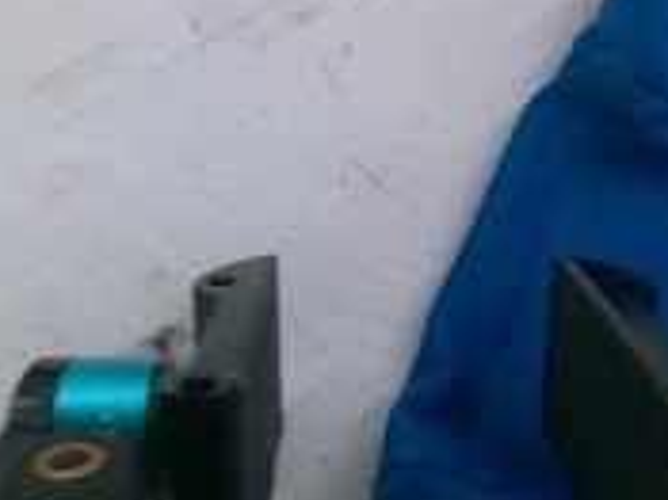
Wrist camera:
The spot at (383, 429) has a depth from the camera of four inches.
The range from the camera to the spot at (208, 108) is five inches.
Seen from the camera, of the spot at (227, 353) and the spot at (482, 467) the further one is the spot at (482, 467).
